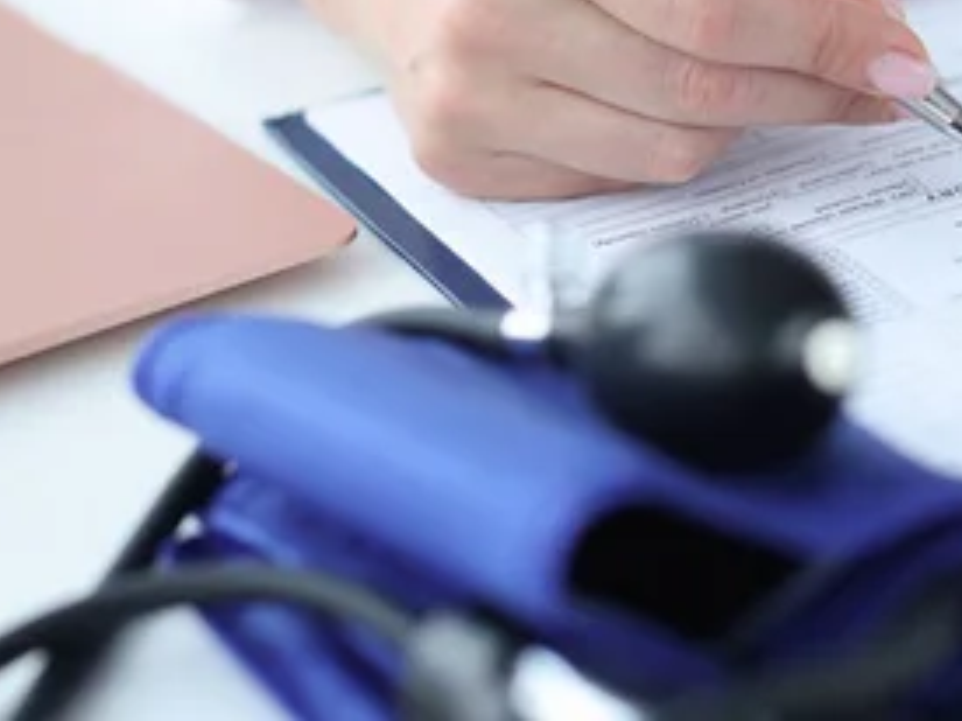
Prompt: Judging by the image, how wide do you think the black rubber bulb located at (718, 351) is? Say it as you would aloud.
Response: Five centimetres

